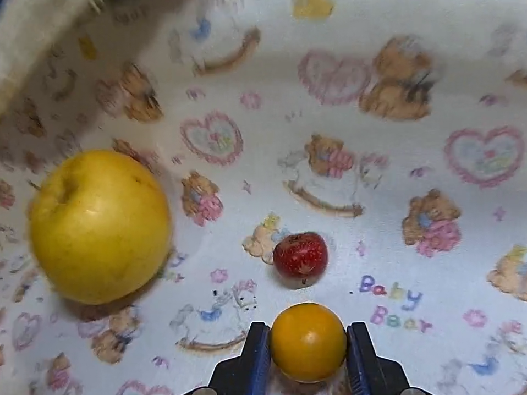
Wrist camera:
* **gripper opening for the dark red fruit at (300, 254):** 2.5 cm.
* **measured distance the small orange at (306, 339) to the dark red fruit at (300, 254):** 4.5 cm.
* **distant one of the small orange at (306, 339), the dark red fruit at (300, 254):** The dark red fruit.
